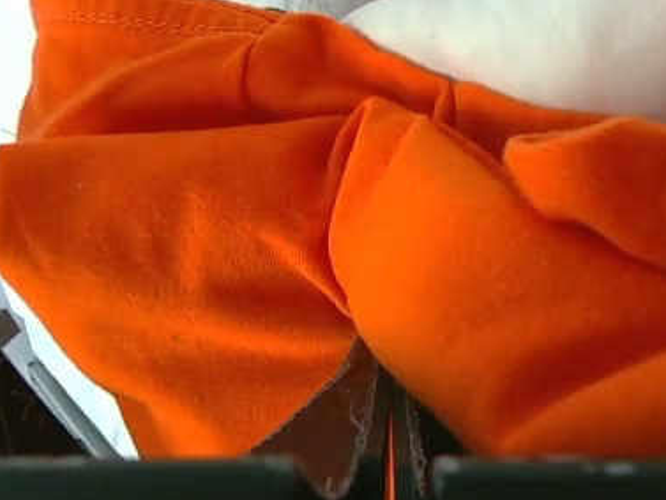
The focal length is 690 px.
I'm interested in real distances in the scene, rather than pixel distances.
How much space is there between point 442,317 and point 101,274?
8.1 cm

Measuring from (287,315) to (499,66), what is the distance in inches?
2.34

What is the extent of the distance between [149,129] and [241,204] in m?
0.037

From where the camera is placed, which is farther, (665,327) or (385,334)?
(385,334)

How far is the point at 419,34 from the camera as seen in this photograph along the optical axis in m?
0.125

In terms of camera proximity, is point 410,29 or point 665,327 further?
point 410,29

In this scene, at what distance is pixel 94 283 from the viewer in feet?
0.479

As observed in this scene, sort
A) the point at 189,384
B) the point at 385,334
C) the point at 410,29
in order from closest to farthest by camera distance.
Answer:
1. the point at 385,334
2. the point at 410,29
3. the point at 189,384

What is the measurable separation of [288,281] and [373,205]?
0.028 meters

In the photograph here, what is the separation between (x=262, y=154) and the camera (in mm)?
133

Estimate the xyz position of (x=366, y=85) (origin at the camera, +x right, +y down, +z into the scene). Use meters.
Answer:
(0.007, -0.032, 0.135)

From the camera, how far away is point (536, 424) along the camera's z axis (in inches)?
3.07

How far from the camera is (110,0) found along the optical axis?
0.537 ft

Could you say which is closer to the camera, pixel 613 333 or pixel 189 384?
pixel 613 333

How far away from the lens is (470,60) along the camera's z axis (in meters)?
0.117

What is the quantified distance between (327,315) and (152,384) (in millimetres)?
46

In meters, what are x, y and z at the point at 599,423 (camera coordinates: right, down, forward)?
(0.029, 0.019, 0.073)

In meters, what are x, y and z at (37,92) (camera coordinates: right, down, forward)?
(-0.071, -0.038, 0.173)

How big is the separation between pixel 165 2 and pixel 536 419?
0.127 m

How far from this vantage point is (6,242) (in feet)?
0.505

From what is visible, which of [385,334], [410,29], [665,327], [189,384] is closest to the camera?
[665,327]

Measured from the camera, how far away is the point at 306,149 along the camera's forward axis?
0.132 meters

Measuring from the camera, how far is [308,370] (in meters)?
0.134
